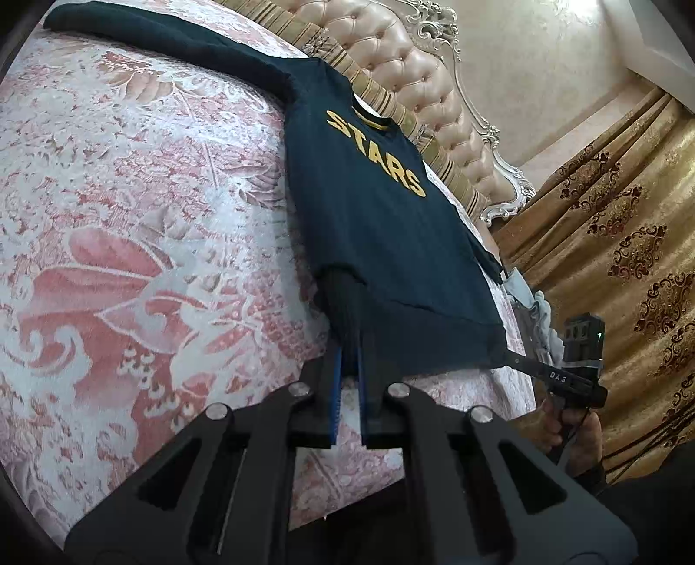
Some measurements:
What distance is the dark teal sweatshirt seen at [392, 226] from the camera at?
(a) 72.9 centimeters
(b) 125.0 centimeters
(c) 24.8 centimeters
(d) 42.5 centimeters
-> (c)
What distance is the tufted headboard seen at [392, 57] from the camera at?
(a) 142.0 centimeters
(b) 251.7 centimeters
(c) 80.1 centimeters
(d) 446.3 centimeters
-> (c)
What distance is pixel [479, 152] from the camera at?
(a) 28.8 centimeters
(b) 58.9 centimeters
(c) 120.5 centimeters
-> (c)
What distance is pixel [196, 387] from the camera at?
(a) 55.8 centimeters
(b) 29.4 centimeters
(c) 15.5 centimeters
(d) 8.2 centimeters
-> (d)
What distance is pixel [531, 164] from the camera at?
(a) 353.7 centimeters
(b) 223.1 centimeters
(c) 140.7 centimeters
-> (c)
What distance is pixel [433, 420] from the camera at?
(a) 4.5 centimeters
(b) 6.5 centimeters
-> (b)
